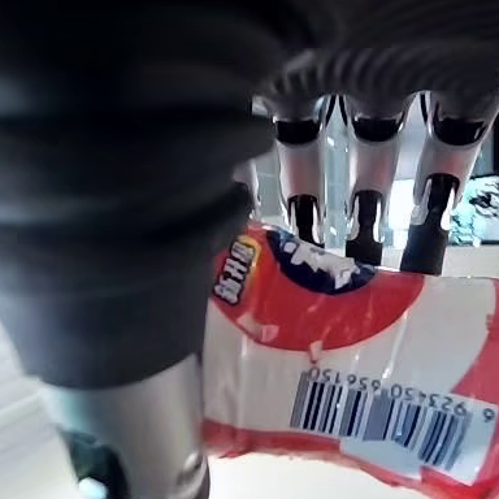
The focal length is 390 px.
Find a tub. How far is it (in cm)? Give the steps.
Position in the image: (373, 381)
Endpoints: (349, 467), (395, 272)
Size in the image = √((395 - 349)² + (467 - 272)²) = 200 px
Real size ≈ 5.3 cm
Distance = focal length · real size / size in the image = 390 · 5.3 / 200 = 10.3 cm
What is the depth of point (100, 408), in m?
0.067
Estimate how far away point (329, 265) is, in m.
0.107
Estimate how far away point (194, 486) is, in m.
0.084
